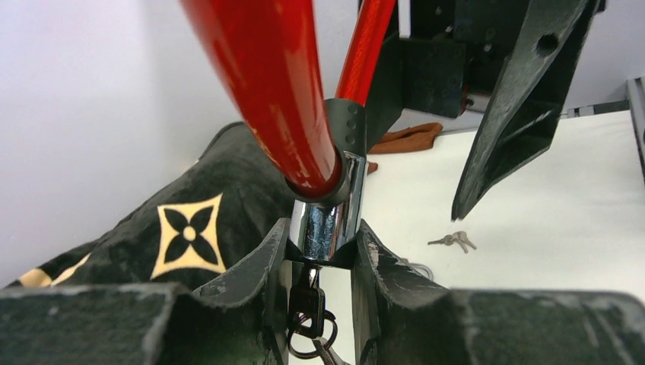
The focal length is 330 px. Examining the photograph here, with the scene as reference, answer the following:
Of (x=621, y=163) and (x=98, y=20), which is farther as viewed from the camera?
(x=98, y=20)

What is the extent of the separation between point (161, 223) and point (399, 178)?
471 mm

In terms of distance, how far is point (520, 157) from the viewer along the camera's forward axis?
171mm

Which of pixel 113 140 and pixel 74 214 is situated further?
pixel 113 140

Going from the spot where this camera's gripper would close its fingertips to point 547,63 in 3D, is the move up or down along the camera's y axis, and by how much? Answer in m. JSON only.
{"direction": "up", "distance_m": 0.068}

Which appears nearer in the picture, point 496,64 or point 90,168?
point 496,64

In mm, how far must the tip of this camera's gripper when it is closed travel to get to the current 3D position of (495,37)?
131

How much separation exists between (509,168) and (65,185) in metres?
0.650

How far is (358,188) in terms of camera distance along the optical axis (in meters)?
0.120

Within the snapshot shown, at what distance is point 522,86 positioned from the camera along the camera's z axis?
0.137 meters

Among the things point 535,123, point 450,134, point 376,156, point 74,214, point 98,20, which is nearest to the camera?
point 535,123

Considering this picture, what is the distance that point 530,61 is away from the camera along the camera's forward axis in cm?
13.6

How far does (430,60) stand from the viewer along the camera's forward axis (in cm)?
19.5

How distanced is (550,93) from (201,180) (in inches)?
20.58

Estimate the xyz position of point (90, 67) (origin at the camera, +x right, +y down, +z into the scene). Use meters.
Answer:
(-0.421, -0.207, 0.579)

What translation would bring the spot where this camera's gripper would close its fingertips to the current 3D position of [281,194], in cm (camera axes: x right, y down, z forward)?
(-8.2, 0.1, 44.3)

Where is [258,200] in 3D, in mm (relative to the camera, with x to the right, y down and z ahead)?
(-120, 29, 566)

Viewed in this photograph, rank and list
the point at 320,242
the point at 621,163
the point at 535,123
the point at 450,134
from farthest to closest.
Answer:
the point at 450,134 → the point at 621,163 → the point at 535,123 → the point at 320,242

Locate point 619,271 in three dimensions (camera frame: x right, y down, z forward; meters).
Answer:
(0.349, 0.106, 0.389)

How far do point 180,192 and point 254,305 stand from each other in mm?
547

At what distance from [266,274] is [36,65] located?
664 mm

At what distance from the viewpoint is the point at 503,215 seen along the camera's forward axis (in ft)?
1.716

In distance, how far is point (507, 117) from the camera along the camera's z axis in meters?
0.141

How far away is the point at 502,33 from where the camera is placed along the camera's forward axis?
166 mm

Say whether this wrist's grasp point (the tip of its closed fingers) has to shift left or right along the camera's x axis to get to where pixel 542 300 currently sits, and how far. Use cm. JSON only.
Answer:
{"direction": "right", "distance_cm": 2.4}

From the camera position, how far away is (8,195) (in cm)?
48.9

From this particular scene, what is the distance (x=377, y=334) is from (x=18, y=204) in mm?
648
